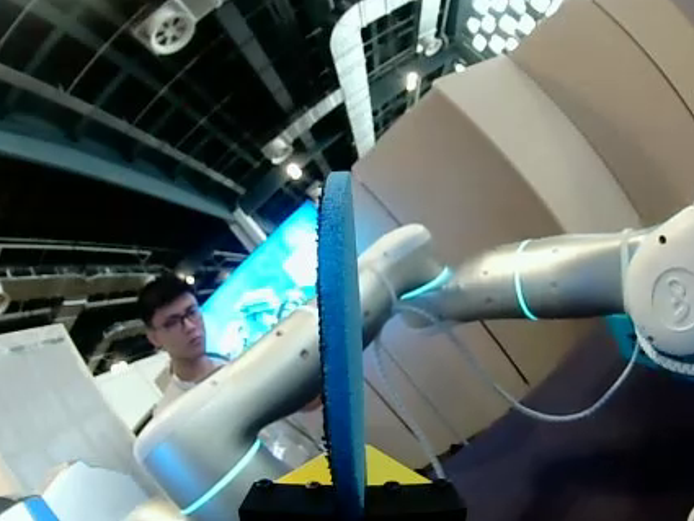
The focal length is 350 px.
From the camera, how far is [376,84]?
688.3 cm

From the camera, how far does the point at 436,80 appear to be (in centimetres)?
158.6

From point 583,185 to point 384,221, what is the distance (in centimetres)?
119.9

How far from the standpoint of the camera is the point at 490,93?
5.399 feet

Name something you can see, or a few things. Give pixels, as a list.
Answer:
- insole (335,330)

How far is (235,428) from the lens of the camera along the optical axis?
0.993 ft

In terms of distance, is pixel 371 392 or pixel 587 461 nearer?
pixel 587 461

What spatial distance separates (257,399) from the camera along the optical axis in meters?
0.32

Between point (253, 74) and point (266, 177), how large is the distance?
255.5 cm

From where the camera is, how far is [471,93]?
1609mm

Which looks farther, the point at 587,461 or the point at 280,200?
the point at 280,200

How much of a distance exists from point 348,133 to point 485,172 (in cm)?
653.4

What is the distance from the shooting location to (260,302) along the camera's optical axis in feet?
5.81

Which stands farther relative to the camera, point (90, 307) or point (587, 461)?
point (90, 307)

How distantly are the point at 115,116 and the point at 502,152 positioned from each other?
5.11 m

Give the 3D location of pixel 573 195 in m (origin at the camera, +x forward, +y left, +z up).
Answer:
(1.556, -1.210, 0.409)

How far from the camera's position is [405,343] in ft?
6.52

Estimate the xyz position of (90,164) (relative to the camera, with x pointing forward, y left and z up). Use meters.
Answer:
(3.911, 3.721, 1.616)
